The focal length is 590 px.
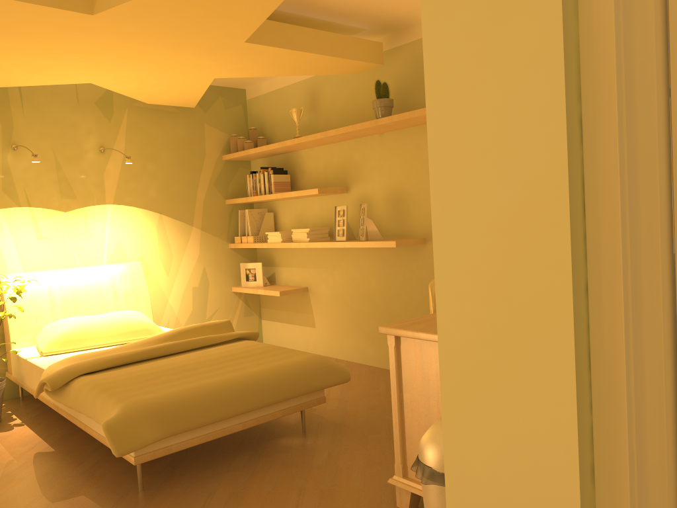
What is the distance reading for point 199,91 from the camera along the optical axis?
439 cm

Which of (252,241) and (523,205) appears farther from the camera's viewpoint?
(252,241)

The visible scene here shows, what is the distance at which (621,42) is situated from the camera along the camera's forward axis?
1.11 metres

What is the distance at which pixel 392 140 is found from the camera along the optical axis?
415 cm

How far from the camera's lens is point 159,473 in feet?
9.05

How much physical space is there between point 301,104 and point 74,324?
2.45 meters

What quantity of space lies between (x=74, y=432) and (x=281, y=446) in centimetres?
130

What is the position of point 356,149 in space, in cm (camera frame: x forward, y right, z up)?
(443, 14, 79)

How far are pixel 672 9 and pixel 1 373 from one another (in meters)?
4.48

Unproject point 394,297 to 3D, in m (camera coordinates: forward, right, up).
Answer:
(4.27, 0.41, -0.32)

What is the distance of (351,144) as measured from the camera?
176 inches

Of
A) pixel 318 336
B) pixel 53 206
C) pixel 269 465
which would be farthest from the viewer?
pixel 318 336

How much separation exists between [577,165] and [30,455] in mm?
3104

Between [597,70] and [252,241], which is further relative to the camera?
[252,241]

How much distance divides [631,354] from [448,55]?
2.42 ft

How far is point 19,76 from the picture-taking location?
12.1ft

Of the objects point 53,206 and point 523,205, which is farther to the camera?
point 53,206

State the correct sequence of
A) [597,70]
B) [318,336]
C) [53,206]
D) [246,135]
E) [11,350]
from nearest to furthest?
[597,70]
[11,350]
[53,206]
[318,336]
[246,135]

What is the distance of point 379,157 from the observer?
426 cm

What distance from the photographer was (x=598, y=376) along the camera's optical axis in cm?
117

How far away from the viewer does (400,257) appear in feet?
13.7

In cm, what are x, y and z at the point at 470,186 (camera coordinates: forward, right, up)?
(129, 29, 15)

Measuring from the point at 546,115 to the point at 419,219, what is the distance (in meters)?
2.88
